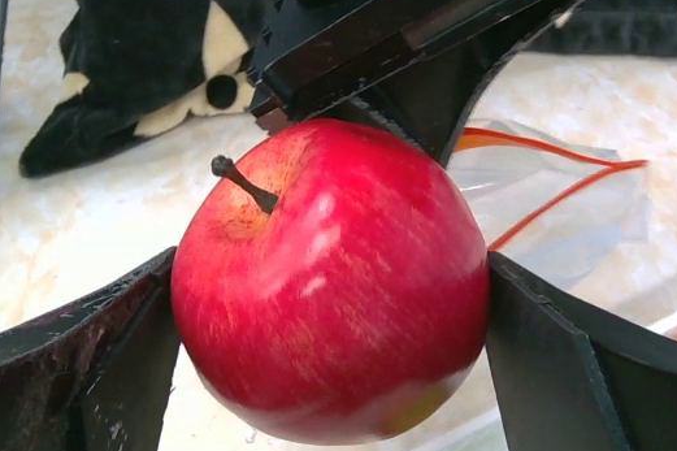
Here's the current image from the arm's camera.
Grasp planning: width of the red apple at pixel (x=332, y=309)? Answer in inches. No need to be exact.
3
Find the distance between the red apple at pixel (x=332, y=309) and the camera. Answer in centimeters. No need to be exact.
10
